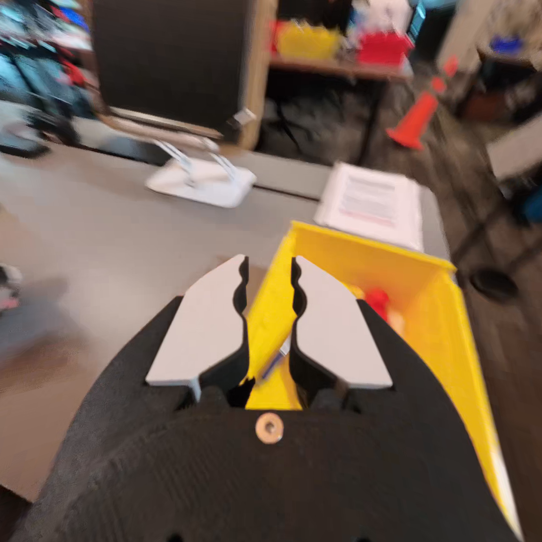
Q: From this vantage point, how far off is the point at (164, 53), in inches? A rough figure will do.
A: 14 inches
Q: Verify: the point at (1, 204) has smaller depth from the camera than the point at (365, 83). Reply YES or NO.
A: YES
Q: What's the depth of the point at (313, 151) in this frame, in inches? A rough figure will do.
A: 93 inches
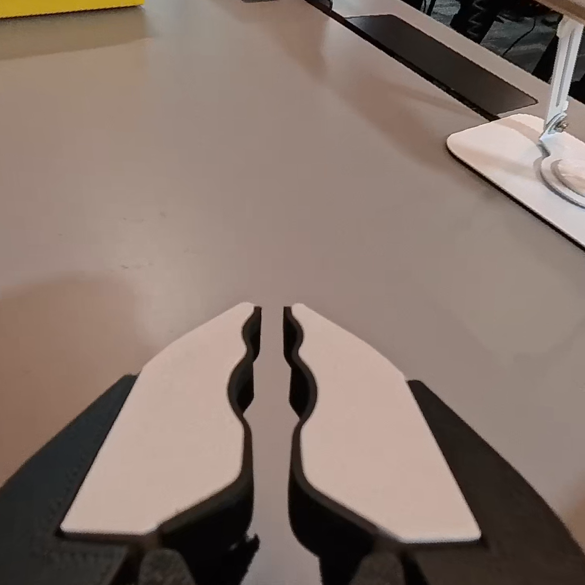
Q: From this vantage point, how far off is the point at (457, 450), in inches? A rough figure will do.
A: 3 inches
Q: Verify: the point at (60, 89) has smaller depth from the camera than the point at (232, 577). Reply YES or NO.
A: NO
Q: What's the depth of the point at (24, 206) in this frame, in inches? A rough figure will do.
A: 10 inches
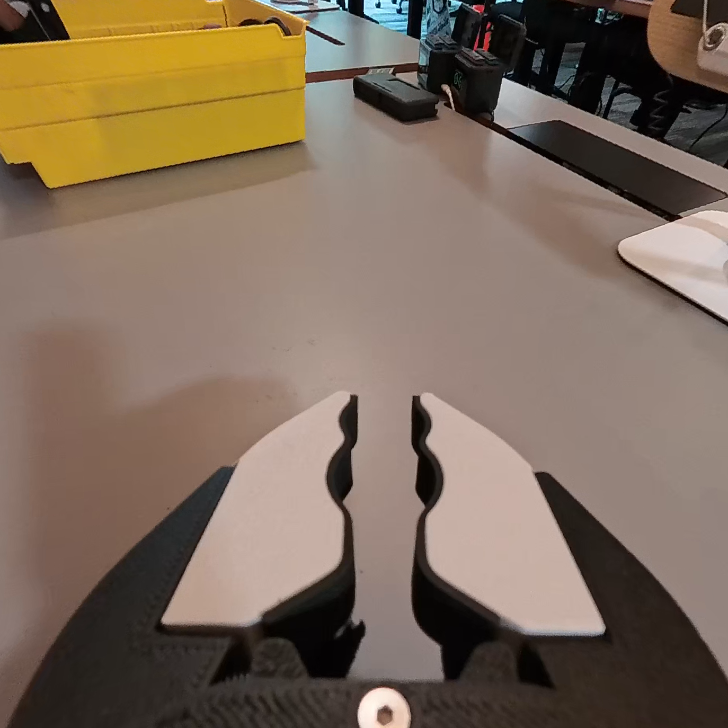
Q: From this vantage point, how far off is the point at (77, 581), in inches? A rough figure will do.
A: 7 inches
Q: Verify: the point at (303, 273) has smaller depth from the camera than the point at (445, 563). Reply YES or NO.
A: NO
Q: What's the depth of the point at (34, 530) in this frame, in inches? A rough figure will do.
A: 8 inches
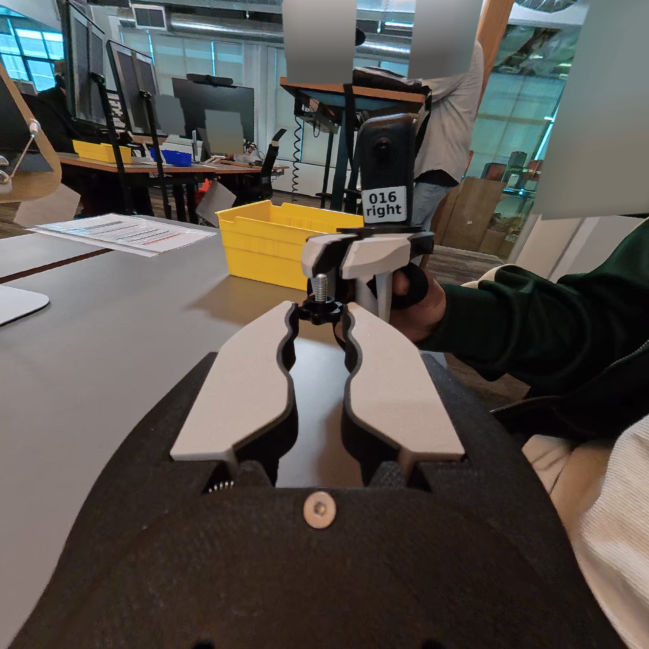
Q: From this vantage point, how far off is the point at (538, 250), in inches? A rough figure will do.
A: 120 inches
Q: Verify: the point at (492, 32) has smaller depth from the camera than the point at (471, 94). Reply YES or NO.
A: NO
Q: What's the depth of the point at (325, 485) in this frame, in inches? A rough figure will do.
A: 7 inches
